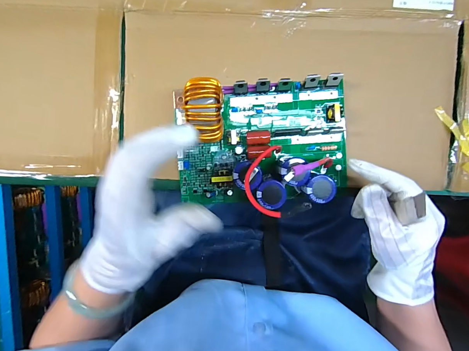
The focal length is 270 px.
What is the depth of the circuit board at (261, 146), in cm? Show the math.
Edge pixels: (178, 157), (346, 156)
Real size ~ 18.1 cm
Size in pixels = sqrt((346 - 178)**2 + (157 - 156)**2) = 168 px
Distance = focal length * real size / size in pixels = 270 * 18.1 / 168 = 29.1 cm
